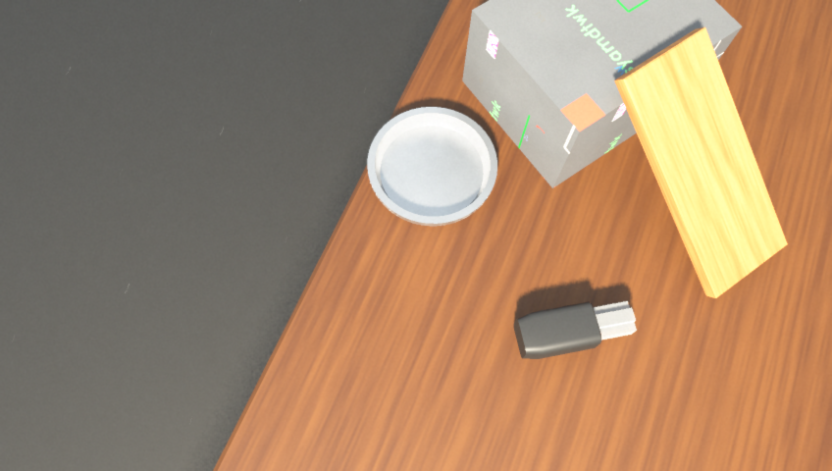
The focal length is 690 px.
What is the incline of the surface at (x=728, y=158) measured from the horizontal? 34 deg
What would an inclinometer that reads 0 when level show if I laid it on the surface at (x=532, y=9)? 0 deg
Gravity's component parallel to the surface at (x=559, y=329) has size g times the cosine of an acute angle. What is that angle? 90 deg
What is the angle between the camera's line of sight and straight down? 21 deg
